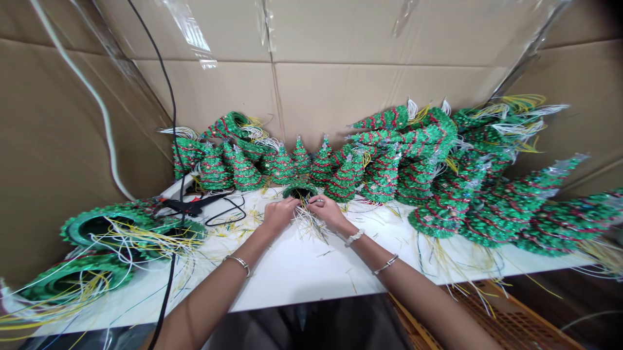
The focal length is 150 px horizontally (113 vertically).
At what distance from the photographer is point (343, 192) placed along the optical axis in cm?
45.4

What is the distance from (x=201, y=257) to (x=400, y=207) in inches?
20.82

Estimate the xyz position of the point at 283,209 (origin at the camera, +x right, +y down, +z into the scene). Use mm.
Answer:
(-62, 104, 352)

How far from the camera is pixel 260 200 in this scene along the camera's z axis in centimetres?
48.6

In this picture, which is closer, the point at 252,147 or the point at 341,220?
the point at 341,220

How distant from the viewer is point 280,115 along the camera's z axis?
52.1 cm

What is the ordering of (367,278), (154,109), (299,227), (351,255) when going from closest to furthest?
1. (367,278)
2. (351,255)
3. (299,227)
4. (154,109)

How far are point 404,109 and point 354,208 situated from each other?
0.448m

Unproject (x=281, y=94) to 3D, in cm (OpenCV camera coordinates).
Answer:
(-8.9, -33.9, 47.7)

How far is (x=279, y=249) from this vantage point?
0.341 meters

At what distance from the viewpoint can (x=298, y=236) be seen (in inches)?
14.41

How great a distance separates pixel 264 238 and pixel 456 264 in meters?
0.397

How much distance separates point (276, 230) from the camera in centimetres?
34.5

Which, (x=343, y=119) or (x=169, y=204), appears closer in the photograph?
(x=169, y=204)

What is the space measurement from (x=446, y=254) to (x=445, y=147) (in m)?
0.388

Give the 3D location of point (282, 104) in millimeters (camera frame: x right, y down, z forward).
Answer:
(-90, -311, 497)

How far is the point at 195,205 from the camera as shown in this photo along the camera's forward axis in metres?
0.433

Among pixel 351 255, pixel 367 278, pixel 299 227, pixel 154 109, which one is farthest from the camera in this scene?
pixel 154 109

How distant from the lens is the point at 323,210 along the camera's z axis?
36.3 cm

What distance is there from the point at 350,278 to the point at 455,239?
285mm

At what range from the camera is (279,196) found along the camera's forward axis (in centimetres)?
49.9

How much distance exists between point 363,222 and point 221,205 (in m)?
0.424

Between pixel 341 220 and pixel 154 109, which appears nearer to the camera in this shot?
pixel 341 220
